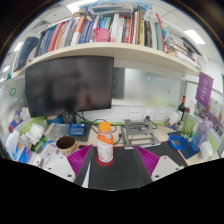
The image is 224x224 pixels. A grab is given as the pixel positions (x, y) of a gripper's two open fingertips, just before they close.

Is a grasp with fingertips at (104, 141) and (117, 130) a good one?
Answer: No

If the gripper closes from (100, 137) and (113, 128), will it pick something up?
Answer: Yes

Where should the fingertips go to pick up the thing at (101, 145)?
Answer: [[95, 128], [114, 135]]

